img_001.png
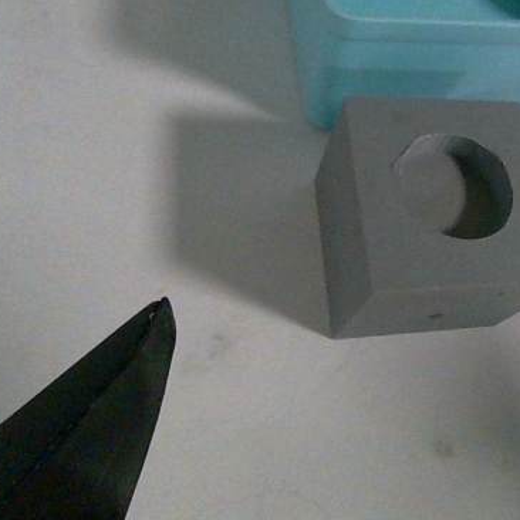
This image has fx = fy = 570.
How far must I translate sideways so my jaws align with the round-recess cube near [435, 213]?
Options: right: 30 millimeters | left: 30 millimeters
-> right: 30 millimeters
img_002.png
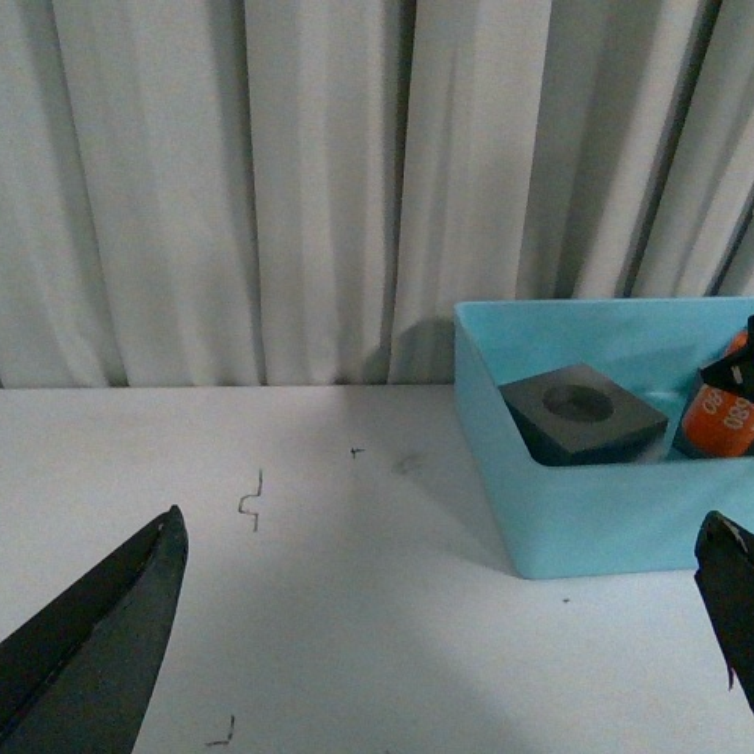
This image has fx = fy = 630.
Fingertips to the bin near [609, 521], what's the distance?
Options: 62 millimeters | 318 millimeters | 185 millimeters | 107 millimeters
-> 318 millimeters
